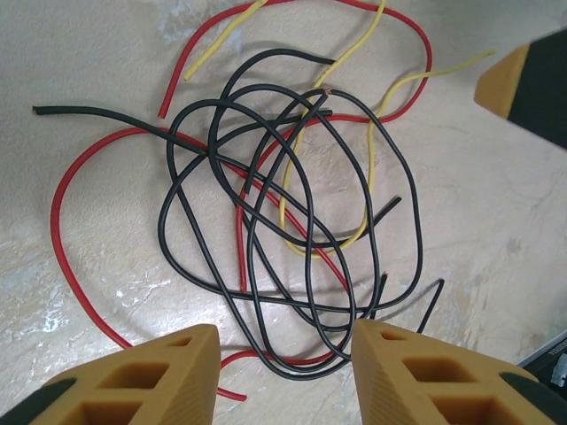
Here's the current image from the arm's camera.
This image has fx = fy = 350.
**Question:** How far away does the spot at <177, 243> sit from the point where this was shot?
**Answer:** About 17.5 cm from the camera.

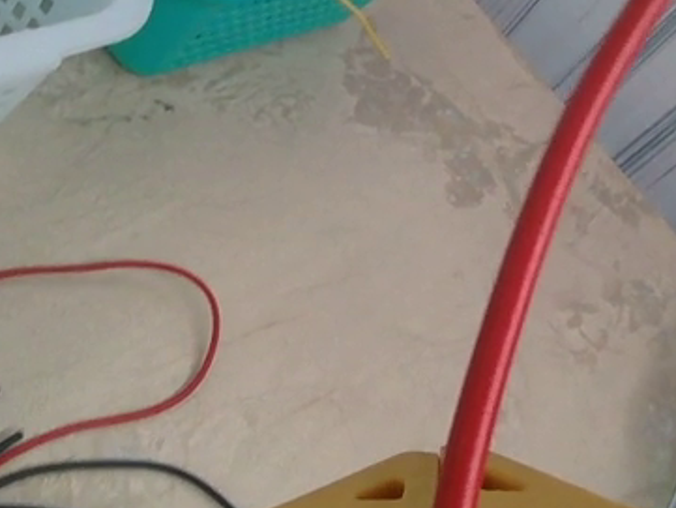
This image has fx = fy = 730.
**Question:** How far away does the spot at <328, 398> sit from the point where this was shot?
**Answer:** About 37.3 cm from the camera.

